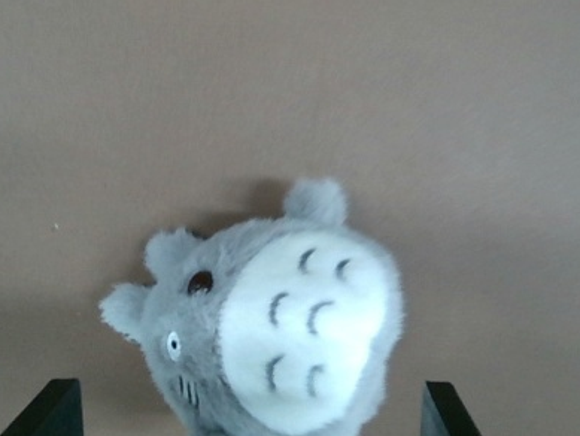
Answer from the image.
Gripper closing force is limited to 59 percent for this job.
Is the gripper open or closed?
Open
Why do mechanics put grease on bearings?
Grease reduces friction and wear between the moving parts.
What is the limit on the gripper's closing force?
The closing force is limited to 59 percent.
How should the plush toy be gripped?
Gently, around its soft body
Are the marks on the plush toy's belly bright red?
No, they are dark grey
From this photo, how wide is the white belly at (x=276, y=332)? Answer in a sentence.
To fit around the white belly at (x=276, y=332), the fingers should spread 4.7 centimeters.
